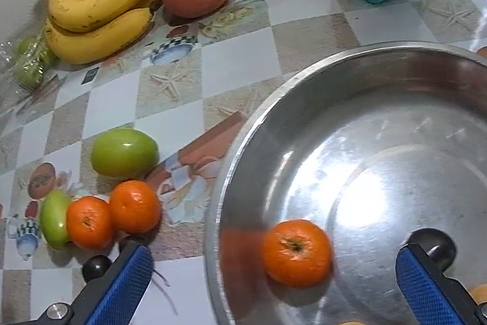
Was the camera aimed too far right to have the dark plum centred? No.
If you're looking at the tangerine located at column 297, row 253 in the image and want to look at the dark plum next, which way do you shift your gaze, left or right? Right.
